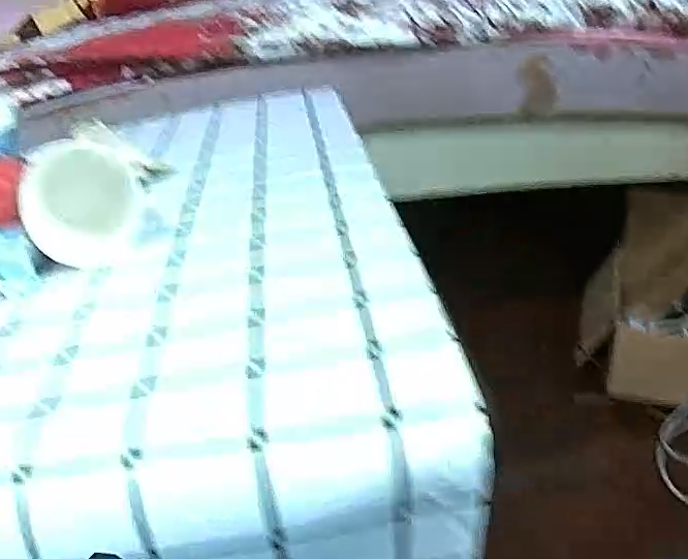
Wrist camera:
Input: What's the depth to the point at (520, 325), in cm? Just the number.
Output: 100.2
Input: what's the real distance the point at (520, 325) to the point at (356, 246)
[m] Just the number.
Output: 0.740
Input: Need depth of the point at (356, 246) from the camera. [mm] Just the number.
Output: 323
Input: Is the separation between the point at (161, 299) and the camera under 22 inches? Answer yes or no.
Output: yes
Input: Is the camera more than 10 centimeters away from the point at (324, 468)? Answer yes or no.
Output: yes
